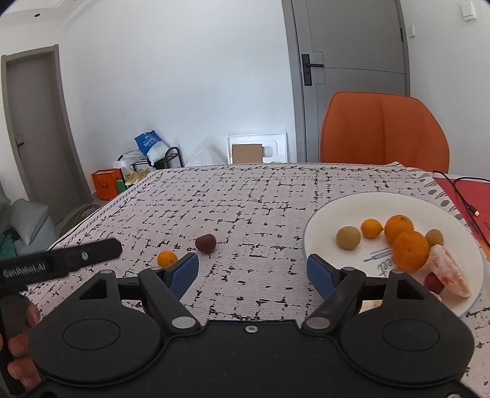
Query: Which of the tan round fruit at (x=348, y=235) or the dark red fruit at (x=206, y=242) would a right-to-left scan of the image pass over first?
Result: the tan round fruit
Query: If this image were projected onto a thin screen and watched from behind the screen, would the tan round fruit at (x=348, y=235) appear to the left or right of the dark red fruit at (x=206, y=242)?
Result: left
Query: To keep a napkin apart from the white plate at (x=352, y=209), which side of the photo, left or right, should it be placed on?
Result: left
